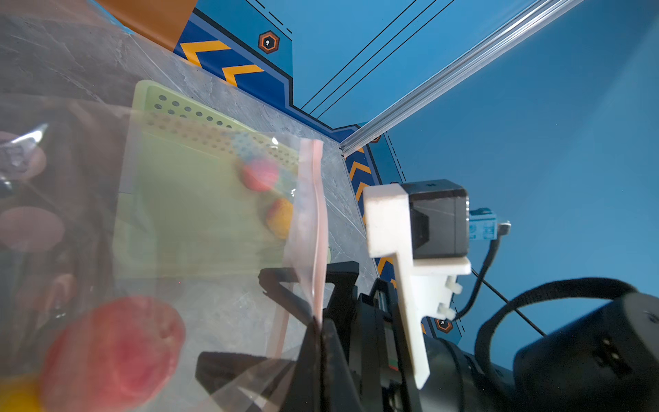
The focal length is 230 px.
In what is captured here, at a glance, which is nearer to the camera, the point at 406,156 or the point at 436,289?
the point at 436,289

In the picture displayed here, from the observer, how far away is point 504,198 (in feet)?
1.931

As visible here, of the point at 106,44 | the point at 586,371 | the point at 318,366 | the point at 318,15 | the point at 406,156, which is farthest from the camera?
the point at 406,156

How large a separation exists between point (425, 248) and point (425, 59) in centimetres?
68.8

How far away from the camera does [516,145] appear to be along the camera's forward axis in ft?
1.914

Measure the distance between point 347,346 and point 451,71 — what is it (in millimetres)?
758

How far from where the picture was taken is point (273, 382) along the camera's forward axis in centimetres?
10.3

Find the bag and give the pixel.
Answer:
(310, 214)

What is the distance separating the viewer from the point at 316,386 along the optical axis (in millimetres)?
64

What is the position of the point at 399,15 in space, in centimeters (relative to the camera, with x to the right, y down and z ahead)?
(16.7, -38.0, 50.2)

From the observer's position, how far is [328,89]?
638 mm

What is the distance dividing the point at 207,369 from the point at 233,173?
324mm

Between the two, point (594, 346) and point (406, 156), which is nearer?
point (594, 346)

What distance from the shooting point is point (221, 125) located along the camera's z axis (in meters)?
0.377

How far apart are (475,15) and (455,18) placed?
53 mm

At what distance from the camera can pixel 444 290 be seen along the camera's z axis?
5.16 inches

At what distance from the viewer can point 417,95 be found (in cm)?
72.4

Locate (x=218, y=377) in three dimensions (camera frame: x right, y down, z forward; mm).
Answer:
(-50, 79, 111)
